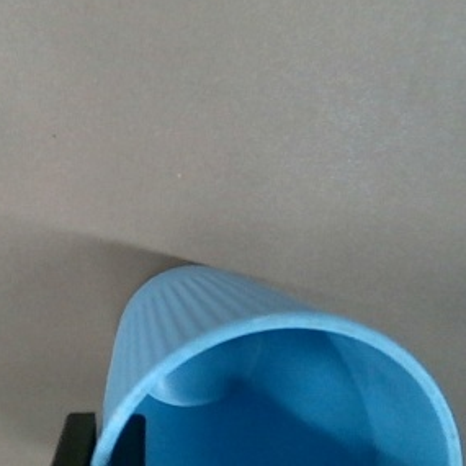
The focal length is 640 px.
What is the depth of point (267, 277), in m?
0.23
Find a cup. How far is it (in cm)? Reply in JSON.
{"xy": [303, 445], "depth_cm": 18.9}
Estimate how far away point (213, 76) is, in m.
0.21
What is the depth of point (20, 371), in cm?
22.8
